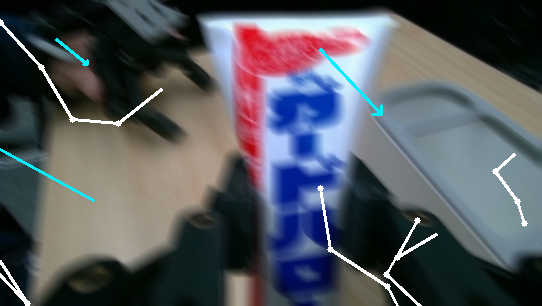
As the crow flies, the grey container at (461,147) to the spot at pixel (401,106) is 0.048 metres.
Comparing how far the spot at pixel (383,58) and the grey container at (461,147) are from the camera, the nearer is the grey container at (461,147).
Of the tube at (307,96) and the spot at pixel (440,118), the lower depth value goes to the tube at (307,96).
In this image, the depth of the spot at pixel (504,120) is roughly 0.172 metres.
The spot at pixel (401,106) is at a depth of 0.197 metres.
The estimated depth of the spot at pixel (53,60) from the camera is 0.292 metres.
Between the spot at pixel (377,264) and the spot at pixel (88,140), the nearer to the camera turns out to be the spot at pixel (377,264).
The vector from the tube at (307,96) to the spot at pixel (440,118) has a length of 0.140 metres.
